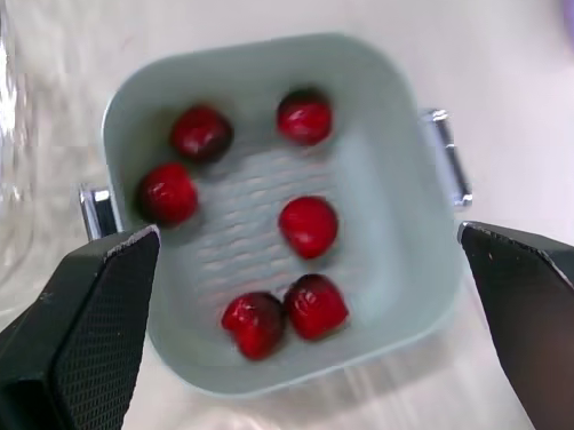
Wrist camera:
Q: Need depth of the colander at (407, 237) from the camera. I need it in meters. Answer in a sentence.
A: From the lens, the colander at (407, 237) is about 0.251 m away.
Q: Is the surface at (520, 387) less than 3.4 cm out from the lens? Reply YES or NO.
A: NO.
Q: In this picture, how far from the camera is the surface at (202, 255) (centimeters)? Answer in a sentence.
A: The range from the camera to the surface at (202, 255) is 23.6 cm.
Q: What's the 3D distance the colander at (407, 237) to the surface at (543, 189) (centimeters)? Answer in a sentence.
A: The distance from the colander at (407, 237) to the surface at (543, 189) is 11.3 cm.
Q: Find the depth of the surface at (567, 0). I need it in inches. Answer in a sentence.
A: The camera is separated from the surface at (567, 0) by 12.7 in.
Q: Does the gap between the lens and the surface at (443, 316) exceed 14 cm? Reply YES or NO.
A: YES.
